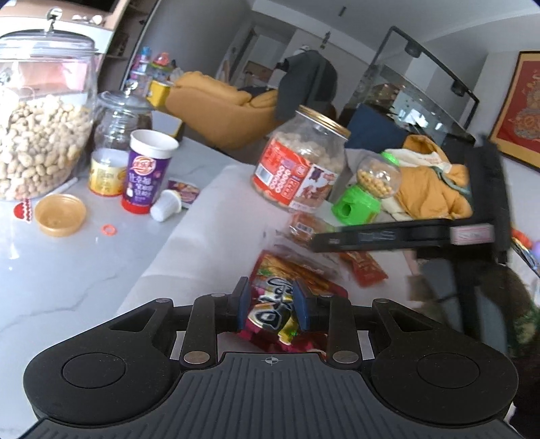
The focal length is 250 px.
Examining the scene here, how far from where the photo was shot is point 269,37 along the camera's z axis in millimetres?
4301

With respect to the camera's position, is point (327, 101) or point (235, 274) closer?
point (235, 274)

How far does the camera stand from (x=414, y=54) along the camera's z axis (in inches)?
54.93

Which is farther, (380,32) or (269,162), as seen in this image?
(380,32)

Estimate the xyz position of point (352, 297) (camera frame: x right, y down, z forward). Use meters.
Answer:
(0.086, 0.079, 0.250)

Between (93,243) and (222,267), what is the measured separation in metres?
0.226

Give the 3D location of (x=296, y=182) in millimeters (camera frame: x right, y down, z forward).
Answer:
(34, -54, 337)

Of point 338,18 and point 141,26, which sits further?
point 338,18

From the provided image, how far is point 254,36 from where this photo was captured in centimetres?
433.9

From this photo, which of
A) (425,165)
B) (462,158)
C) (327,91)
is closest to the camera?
(425,165)

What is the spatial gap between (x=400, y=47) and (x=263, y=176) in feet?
6.545

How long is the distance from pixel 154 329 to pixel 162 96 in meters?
3.016

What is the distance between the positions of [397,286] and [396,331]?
0.296 metres

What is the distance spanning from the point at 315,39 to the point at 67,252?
5451 millimetres

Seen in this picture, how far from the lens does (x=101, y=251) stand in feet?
0.933

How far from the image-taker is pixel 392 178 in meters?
0.404

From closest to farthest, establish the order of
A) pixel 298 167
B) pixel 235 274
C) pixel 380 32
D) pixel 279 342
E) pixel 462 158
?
pixel 279 342, pixel 235 274, pixel 298 167, pixel 462 158, pixel 380 32

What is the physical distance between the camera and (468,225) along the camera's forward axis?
150 millimetres

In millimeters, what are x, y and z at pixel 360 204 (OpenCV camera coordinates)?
(155, -32, 420)

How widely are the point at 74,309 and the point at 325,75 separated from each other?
148.7 centimetres

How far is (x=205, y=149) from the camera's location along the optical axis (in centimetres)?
79.9

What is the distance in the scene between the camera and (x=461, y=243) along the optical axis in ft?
0.509

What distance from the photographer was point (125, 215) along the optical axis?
0.365 m
